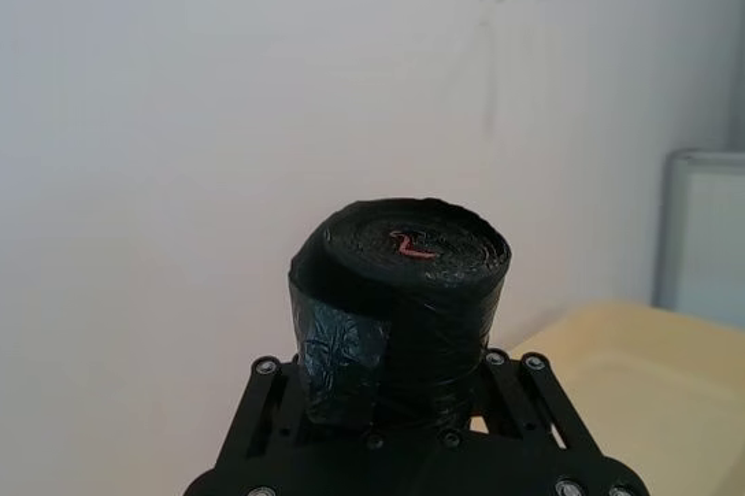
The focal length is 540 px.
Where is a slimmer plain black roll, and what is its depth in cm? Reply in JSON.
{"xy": [408, 344], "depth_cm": 11.0}
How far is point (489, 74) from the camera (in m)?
0.530
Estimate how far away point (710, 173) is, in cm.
77.2
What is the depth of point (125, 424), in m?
0.377
